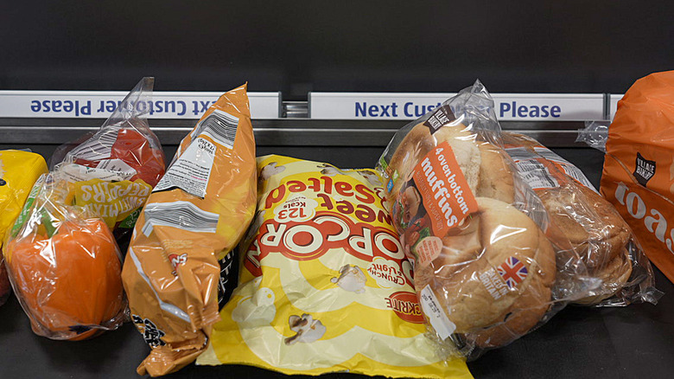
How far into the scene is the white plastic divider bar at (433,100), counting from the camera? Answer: The camera is separated from the white plastic divider bar at (433,100) by 86.7 cm.
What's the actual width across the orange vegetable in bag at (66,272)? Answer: Edge to edge, the orange vegetable in bag at (66,272) spans 8.5 cm.
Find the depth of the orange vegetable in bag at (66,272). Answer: From the viewpoint of this photo, the orange vegetable in bag at (66,272) is 54.3 cm away.
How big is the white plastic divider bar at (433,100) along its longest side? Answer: The maximum extent of the white plastic divider bar at (433,100) is roughly 35.8 cm.
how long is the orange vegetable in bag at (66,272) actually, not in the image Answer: The overall length of the orange vegetable in bag at (66,272) works out to 12.4 cm.
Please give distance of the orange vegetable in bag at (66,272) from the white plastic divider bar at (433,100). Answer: Taking depth into account, the orange vegetable in bag at (66,272) and the white plastic divider bar at (433,100) are 48.7 cm apart.
